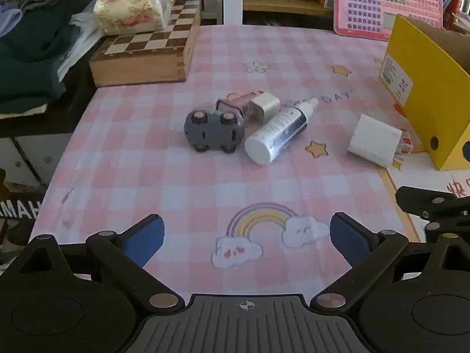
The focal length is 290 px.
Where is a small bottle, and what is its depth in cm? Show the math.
Pixel: (270, 140)
Opposite edges: (273, 117), (292, 137)
Apparent size = √((292 - 273)² + (137 - 117)²) = 28 px
Real size ≈ 2.9 cm
Distance from the camera = focal length · real size / apparent size = 290 · 2.9 / 28 = 30.0 cm
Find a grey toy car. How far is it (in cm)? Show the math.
Pixel: (208, 129)
Opposite edges: (184, 130), (244, 131)
Apparent size = √((244 - 184)² + (131 - 130)²) = 60 px
Real size ≈ 6.2 cm
Distance from the camera = focal length · real size / apparent size = 290 · 6.2 / 60 = 30.0 cm
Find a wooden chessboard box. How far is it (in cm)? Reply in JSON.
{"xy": [148, 57], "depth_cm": 37.0}
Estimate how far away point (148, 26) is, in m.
0.408
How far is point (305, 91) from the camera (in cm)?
39.6
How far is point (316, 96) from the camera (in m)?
0.389
